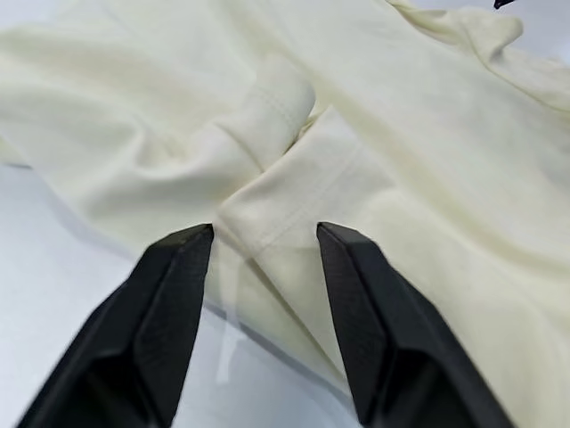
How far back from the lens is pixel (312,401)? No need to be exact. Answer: The camera is 102 mm from pixel (312,401).
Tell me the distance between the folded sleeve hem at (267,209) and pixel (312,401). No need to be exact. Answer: I'd say 74 mm.
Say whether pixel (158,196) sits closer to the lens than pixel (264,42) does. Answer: Yes
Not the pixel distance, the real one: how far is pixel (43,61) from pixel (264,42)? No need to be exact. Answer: Estimated: 115 mm.
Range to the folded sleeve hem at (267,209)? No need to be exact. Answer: It's 103 mm away.
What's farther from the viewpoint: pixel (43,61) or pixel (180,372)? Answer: I'd go with pixel (43,61).
